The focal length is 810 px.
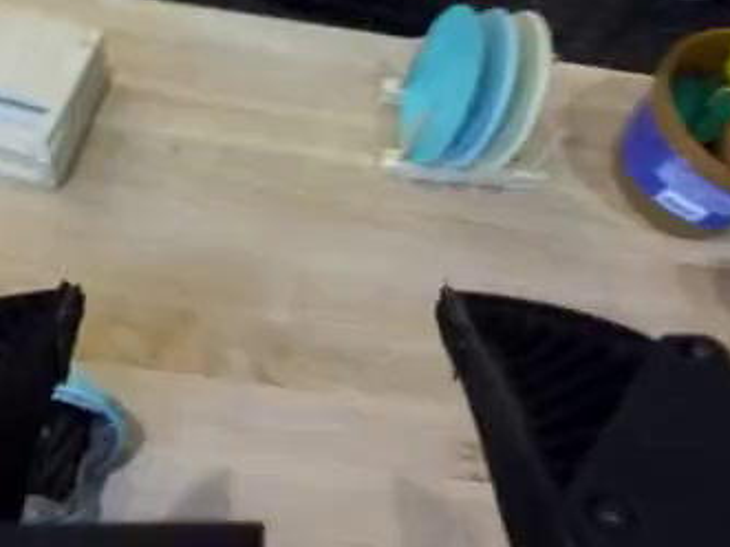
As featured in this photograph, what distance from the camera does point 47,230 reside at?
0.545 m

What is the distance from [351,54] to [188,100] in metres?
0.144

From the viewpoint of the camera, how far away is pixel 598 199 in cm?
65.1

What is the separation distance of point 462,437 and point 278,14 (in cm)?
135.6

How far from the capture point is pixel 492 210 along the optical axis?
62.8cm

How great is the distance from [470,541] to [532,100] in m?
0.285

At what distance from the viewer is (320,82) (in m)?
0.645

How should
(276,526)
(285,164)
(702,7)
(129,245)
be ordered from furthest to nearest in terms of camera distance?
(702,7) > (285,164) > (129,245) > (276,526)

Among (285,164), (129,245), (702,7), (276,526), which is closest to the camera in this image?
(276,526)

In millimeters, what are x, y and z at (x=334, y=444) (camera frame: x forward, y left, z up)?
(531, 21, -110)

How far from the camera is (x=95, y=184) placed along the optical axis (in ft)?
1.861

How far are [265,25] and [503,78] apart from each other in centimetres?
22.2

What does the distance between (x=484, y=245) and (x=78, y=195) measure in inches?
11.82

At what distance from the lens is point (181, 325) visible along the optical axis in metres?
0.540

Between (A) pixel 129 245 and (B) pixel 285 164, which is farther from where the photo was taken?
(B) pixel 285 164

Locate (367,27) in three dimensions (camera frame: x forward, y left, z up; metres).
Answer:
(1.688, -0.004, 0.518)

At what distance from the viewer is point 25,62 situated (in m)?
0.531

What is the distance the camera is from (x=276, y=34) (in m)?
0.656

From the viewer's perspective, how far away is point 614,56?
1.836m

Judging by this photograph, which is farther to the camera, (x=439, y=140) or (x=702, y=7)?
(x=702, y=7)

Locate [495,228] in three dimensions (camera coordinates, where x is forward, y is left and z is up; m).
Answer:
(0.623, -0.096, 0.035)

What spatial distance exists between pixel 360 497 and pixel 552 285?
0.211 metres

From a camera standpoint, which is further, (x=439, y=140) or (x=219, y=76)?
(x=219, y=76)
